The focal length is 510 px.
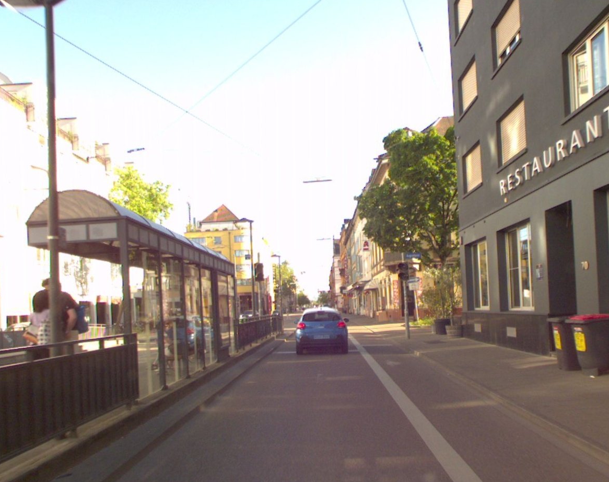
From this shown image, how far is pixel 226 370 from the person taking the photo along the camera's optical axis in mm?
11311

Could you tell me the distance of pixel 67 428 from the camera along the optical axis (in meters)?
4.74

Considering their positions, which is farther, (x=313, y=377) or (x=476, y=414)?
(x=313, y=377)

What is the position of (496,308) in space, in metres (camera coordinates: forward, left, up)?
(15.03, -5.84, -2.03)

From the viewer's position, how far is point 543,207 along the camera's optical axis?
11.8 metres

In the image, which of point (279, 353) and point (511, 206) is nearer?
point (511, 206)

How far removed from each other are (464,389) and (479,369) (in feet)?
6.24

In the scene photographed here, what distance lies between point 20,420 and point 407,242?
29787 mm

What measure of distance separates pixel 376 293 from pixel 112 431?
144 ft

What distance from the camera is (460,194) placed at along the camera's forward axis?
1874 cm

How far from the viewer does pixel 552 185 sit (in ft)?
37.3

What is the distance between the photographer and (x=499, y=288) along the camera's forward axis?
14.7 meters

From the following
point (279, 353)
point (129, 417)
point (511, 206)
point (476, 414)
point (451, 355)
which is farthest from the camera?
point (279, 353)

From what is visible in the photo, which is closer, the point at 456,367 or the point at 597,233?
the point at 597,233

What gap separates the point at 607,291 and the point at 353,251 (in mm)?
68375

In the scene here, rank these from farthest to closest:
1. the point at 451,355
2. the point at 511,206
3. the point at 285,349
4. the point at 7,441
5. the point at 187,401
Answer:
the point at 285,349, the point at 511,206, the point at 451,355, the point at 187,401, the point at 7,441

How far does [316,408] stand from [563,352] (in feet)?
17.1

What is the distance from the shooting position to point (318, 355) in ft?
49.9

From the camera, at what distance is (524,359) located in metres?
10.8

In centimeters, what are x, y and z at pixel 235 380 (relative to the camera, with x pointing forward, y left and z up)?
(1029, 142, -287)

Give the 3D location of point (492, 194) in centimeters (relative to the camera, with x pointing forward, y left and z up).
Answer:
(1536, -571, 133)

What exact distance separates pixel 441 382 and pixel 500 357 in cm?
310

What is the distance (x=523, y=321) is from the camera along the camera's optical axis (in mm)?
12834
